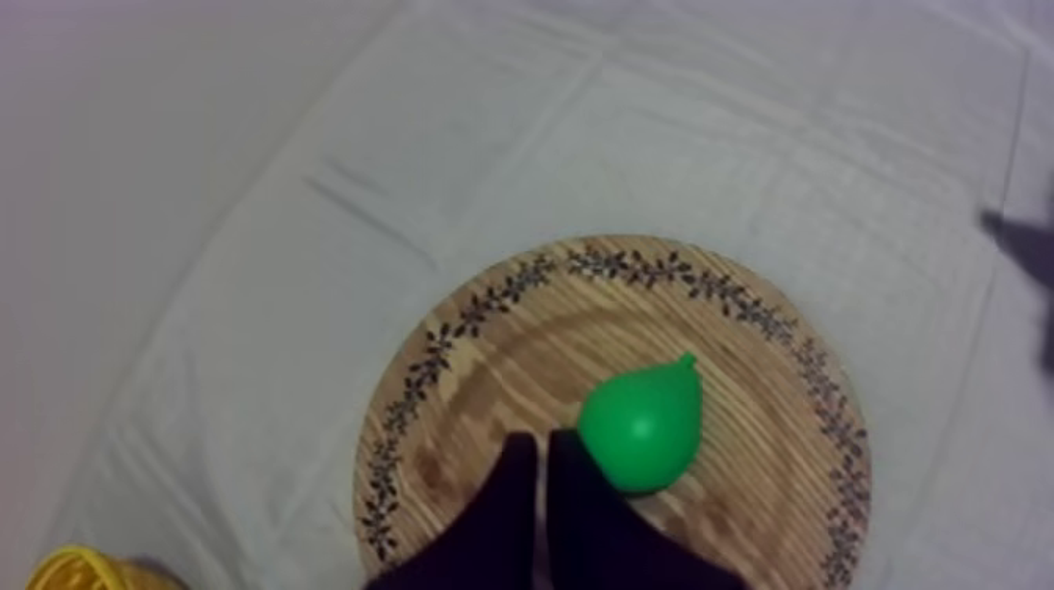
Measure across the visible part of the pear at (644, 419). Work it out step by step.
Real size ≈ 7.3 cm
Opposite edges: (629, 372), (667, 489)
Size in pixels = √((667 - 629)² + (489 - 372)²) = 123 px
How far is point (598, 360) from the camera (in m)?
0.399
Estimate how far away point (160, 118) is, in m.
0.382
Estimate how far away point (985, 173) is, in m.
0.366
